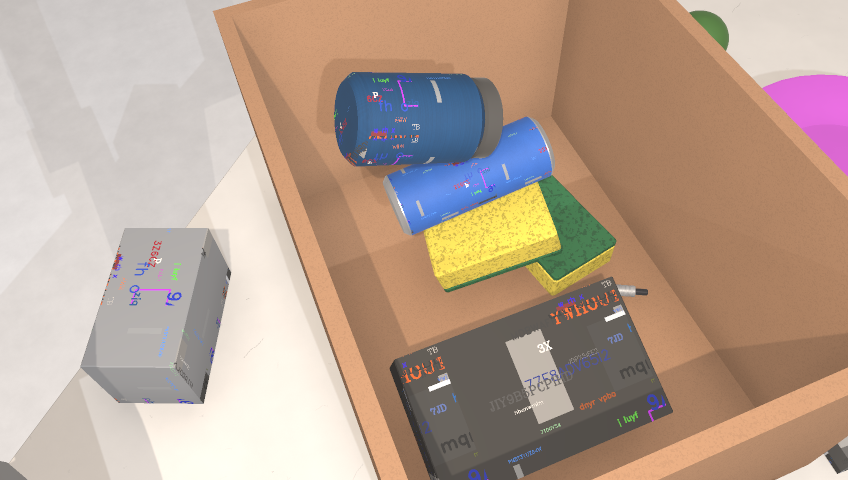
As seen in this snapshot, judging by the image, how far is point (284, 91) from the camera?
56.9 cm

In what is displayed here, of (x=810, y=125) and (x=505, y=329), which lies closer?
(x=505, y=329)

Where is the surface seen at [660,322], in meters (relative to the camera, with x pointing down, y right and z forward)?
(0.069, 0.198, 0.590)

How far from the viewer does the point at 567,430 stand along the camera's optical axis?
0.48m

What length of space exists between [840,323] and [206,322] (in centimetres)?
45.4

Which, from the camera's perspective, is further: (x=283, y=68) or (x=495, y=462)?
(x=283, y=68)

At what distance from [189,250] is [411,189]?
0.18m

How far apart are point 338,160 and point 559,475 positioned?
0.34 meters

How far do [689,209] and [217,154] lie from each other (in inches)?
51.08

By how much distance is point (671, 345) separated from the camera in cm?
57.8

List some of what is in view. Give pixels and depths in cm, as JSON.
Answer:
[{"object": "box", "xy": [530, 387], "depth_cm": 48.1}, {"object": "sponge", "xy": [492, 239], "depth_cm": 58.3}]

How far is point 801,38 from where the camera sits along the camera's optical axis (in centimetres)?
78.1

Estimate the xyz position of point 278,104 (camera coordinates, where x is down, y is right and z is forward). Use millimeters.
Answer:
(-111, -119, 577)

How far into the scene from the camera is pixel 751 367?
1.747 feet

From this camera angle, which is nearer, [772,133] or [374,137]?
[772,133]

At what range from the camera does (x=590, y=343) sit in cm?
49.3

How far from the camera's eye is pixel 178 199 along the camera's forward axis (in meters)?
1.56

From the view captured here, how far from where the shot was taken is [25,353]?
1.36 m
